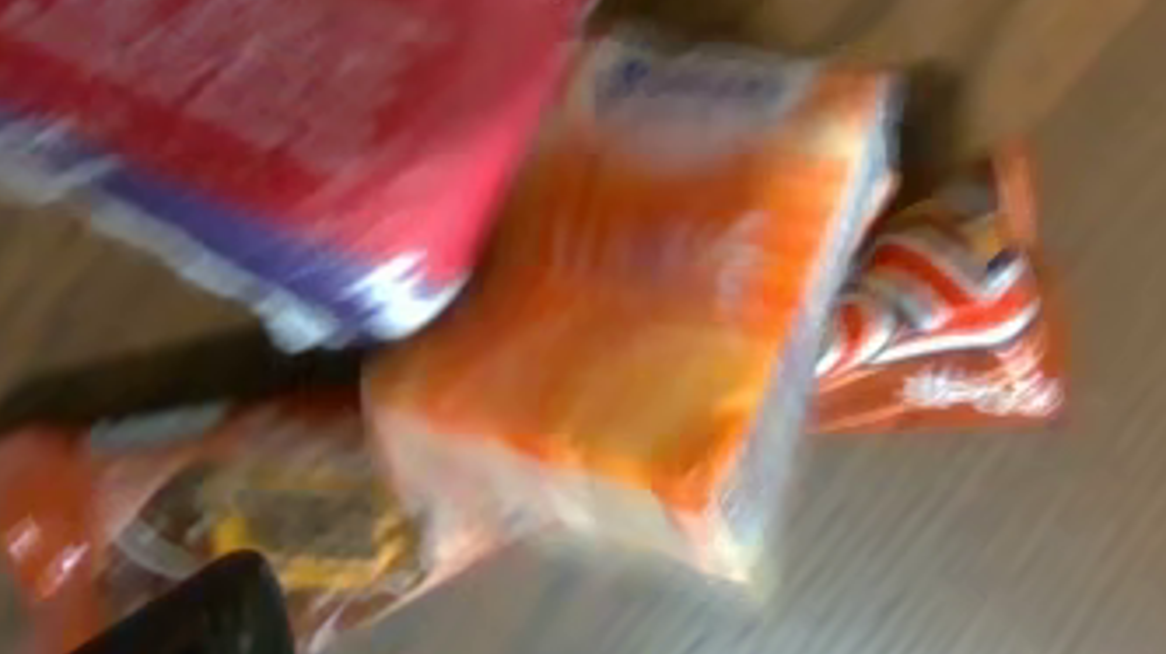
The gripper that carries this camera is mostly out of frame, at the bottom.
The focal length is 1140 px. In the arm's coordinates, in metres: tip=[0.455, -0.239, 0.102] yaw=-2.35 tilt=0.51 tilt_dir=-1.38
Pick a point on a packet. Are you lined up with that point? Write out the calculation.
Packet: at (590, 410)
Spot straight below the gripper: (627, 483)
Offset right in the image ≈ -0.004 m
Offset up in the image ≈ 0.009 m
Image right, in the arm's axes = (cos(yaw), sin(yaw)) = (cos(-2.35), sin(-2.35)) = (-0.703, -0.711)
Image up, in the arm's axes = (-sin(yaw), cos(yaw)) = (0.711, -0.703)
Move = offset right × image right + offset up × image up = -0.004 × (-0.703, -0.711) + 0.009 × (0.711, -0.703) = (0.009, -0.003) m
Target = tip + move = (0.455, -0.239) + (0.009, -0.003) = (0.464, -0.242) m
Distance to move = √(0.009² + (-0.003)²) = 0.009 m
Lined up (within 0.02 m)? 0.009 < 0.02, so yes
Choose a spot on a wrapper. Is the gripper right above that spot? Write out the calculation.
Wrapper: at (127, 498)
Spot straight below the gripper: (627, 483)
Offset right in the image ≈ -0.067 m
Offset up in the image ≈ -0.007 m
Image right, in the arm's axes = (cos(yaw), sin(yaw)) = (cos(-2.35), sin(-2.35)) = (-0.703, -0.711)
Image up, in the arm's axes = (-sin(yaw), cos(yaw)) = (0.711, -0.703)
Move = offset right × image right + offset up × image up = -0.067 × (-0.703, -0.711) + (-0.007) × (0.711, -0.703) = (0.042, 0.053) m
Target = tip + move = (0.455, -0.239) + (0.042, 0.053) = (0.497, -0.186) m
Distance to move = √(0.042² + 0.053²) = 0.068 m
Lined up (within 0.02 m)? 0.068 ≥ 0.02, so no
